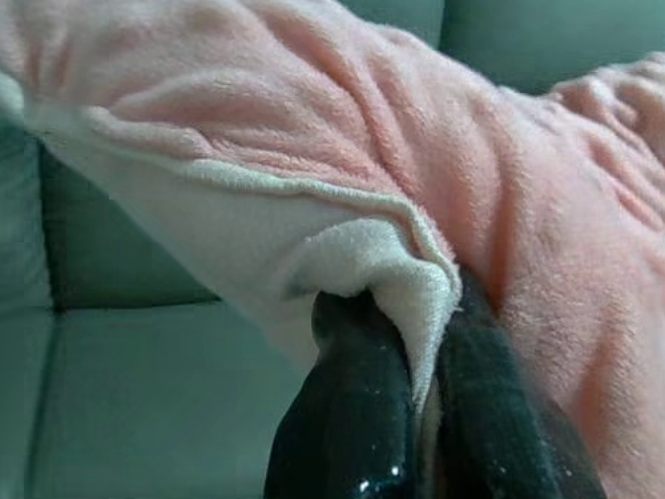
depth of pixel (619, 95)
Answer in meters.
0.177 meters
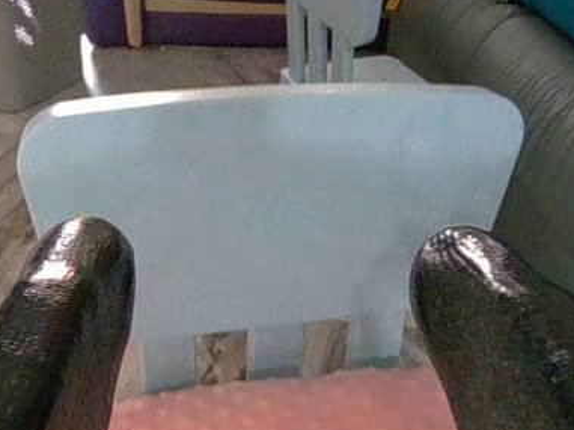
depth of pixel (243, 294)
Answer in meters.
0.478 meters
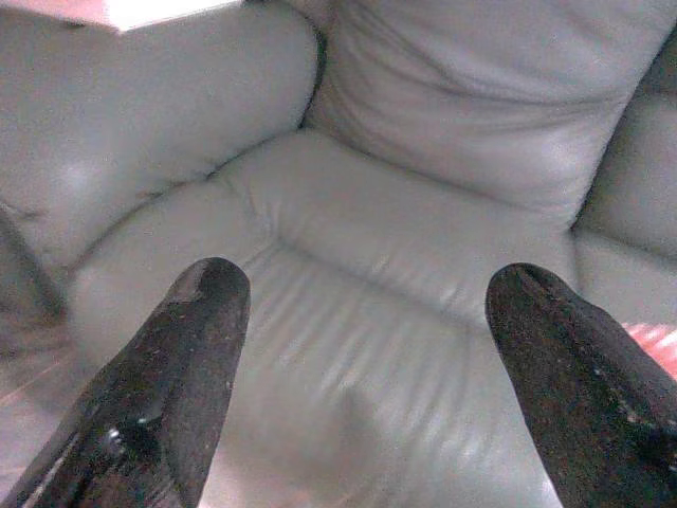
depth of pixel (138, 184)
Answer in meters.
0.545 meters
